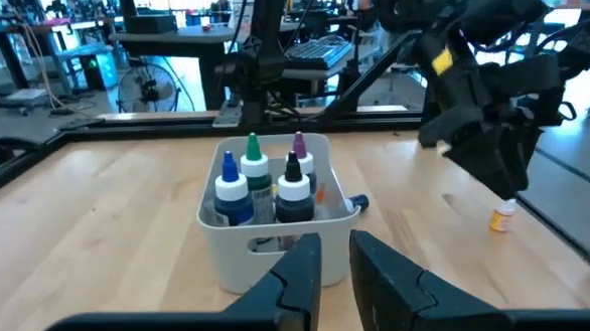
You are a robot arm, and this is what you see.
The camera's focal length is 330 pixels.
**Question:** Figure out the distance from the fingertips to the tray @ <230, 239>. Answer in cm. Format: JSON
**Answer:** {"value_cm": 16.4}

